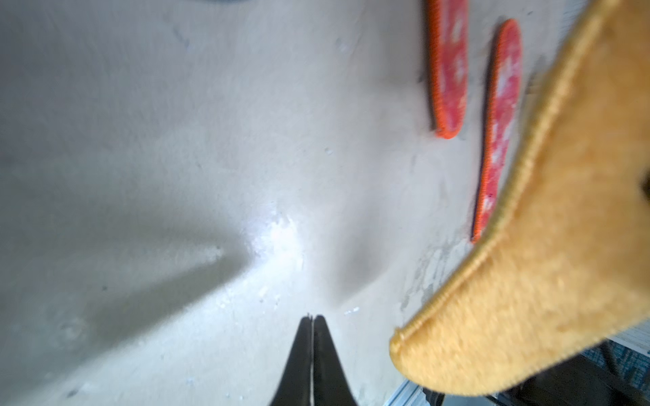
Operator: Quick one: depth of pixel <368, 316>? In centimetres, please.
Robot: 19.6
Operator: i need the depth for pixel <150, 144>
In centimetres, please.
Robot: 8.6
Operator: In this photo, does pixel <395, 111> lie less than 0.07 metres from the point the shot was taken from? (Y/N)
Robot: N.
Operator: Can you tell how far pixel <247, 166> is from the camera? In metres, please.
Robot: 0.109
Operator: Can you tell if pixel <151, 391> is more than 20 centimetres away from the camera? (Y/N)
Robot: N.
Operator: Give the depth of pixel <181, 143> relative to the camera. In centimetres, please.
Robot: 9.2
